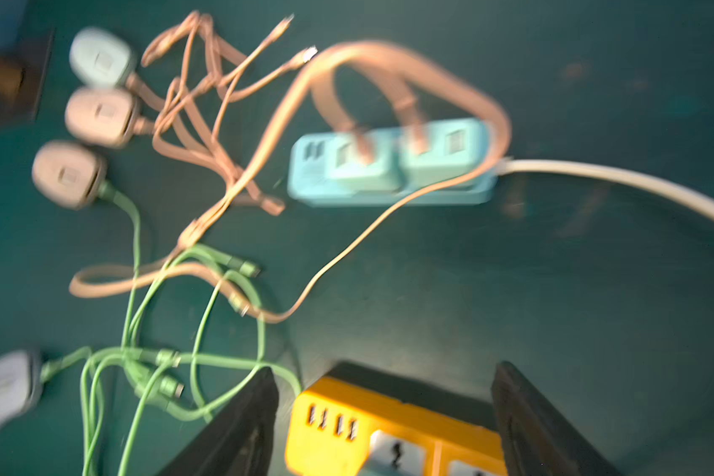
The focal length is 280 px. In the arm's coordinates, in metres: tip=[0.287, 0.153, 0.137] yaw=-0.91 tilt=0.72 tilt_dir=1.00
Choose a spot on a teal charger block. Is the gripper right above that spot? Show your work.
Teal charger block: pixel (458, 137)
Spot straight below the gripper: (427, 333)
Error right in the picture: about 0.029 m
Error up in the picture: about 0.107 m
Picture right, in the arm's axes = (cos(yaw), sin(yaw)) = (cos(-0.91), sin(-0.91)) = (0.614, -0.790)
Picture up, in the arm's axes = (-sin(yaw), cos(yaw)) = (0.790, 0.614)
Move = error right * picture right + error up * picture up = 0.029 * (0.614, -0.790) + 0.107 * (0.790, 0.614) = (0.102, 0.043) m
Goal = tip + move = (0.287, 0.153) + (0.102, 0.043) = (0.389, 0.196) m
Distance to move = sqrt(0.102^2 + 0.043^2) = 0.111 m
Lined up (within 0.02 m)? 0.111 >= 0.02, so no
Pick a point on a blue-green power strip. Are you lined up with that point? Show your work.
Blue-green power strip: pixel (323, 190)
Spot straight below the gripper: (427, 333)
Error right in the picture: about -0.079 m
Error up in the picture: about 0.104 m
Picture right, in the arm's axes = (cos(yaw), sin(yaw)) = (cos(-0.91), sin(-0.91)) = (0.614, -0.790)
Picture up, in the arm's axes = (-sin(yaw), cos(yaw)) = (0.790, 0.614)
Move = error right * picture right + error up * picture up = -0.079 * (0.614, -0.790) + 0.104 * (0.790, 0.614) = (0.034, 0.126) m
Goal = tip + move = (0.287, 0.153) + (0.034, 0.126) = (0.321, 0.279) m
Distance to move = sqrt(0.034^2 + 0.126^2) = 0.131 m
Lined up (within 0.02 m)? 0.131 >= 0.02, so no
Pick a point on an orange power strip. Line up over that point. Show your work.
Orange power strip: pixel (342, 415)
Spot straight below the gripper: (427, 333)
Error right in the picture: about -0.055 m
Error up in the picture: about -0.047 m
Picture right, in the arm's axes = (cos(yaw), sin(yaw)) = (cos(-0.91), sin(-0.91)) = (0.614, -0.790)
Picture up, in the arm's axes = (-sin(yaw), cos(yaw)) = (0.790, 0.614)
Move = error right * picture right + error up * picture up = -0.055 * (0.614, -0.790) + (-0.047) * (0.790, 0.614) = (-0.071, 0.015) m
Goal = tip + move = (0.287, 0.153) + (-0.071, 0.015) = (0.216, 0.168) m
Distance to move = sqrt((-0.071)^2 + 0.015^2) = 0.073 m
Lined up before moving (within 0.02 m)? 0.073 >= 0.02, so no
